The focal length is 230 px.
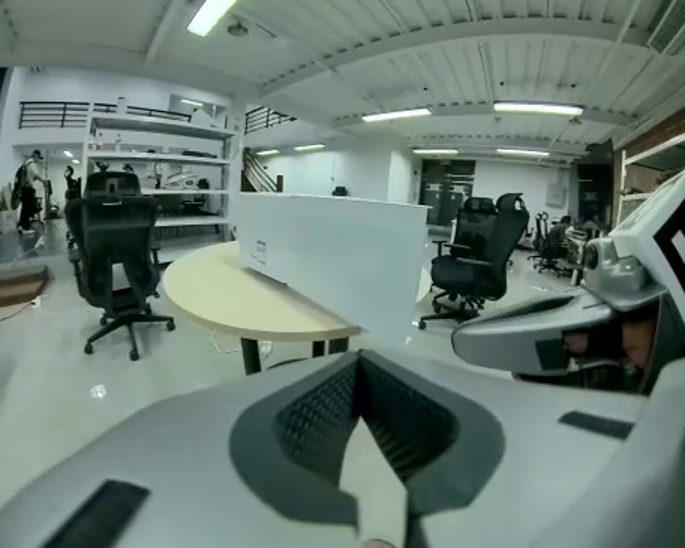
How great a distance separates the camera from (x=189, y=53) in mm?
1787

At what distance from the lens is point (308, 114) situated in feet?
13.001

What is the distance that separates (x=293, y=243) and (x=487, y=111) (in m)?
4.413

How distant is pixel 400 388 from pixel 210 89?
4.168 metres

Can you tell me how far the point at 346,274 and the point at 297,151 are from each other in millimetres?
6468

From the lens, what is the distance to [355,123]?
172.01 inches

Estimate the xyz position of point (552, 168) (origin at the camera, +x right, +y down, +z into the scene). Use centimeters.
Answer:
(526.0, -246.1, 392.3)

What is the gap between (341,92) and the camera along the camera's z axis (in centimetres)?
315.8

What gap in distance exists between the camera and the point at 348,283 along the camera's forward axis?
1.467 feet

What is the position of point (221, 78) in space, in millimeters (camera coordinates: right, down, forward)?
(-1941, -2902, 2468)

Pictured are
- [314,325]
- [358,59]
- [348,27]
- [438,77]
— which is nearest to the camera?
[314,325]

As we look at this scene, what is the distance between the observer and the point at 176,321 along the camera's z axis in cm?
158.6

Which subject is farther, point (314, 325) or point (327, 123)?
point (327, 123)

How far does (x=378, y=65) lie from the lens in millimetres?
2255

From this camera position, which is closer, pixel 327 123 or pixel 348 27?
pixel 348 27

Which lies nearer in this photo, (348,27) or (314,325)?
(314,325)

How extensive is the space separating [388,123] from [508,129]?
277.1cm

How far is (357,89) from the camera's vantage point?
289.6cm

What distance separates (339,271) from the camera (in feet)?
1.501

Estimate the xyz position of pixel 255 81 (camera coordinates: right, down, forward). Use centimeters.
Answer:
(-150.8, -310.9, 280.9)

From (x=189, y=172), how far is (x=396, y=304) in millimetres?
3448

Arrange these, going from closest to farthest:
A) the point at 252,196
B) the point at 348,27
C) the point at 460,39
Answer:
1. the point at 252,196
2. the point at 460,39
3. the point at 348,27

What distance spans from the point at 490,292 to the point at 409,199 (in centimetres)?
472.8
